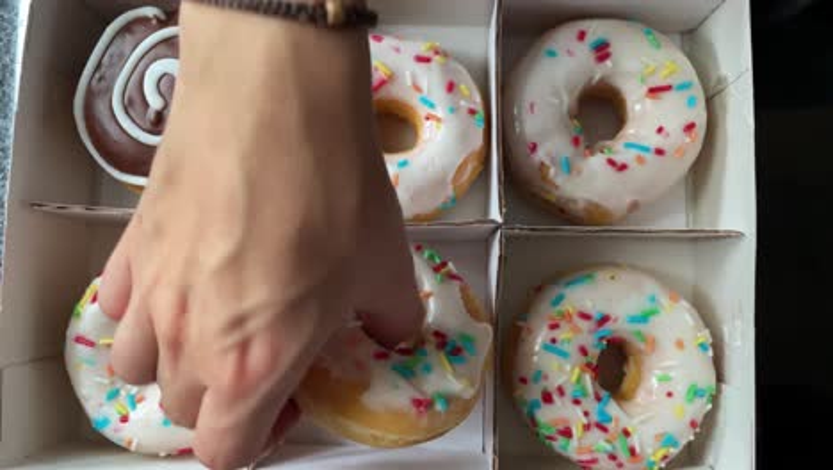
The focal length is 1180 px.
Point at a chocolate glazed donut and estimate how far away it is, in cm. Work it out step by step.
Location: (129, 93)
Edge pixels: (111, 175), (146, 8)
Apparent size = sqrt((146 - 111)**2 + (175 - 8)**2) = 171 px
True size ~ 7.7 cm
Distance = focal length * true size / apparent size = 1180 * 7.7 / 171 = 53.1 cm
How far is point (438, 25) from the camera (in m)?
0.571
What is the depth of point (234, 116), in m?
0.314
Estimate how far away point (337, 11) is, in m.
0.313
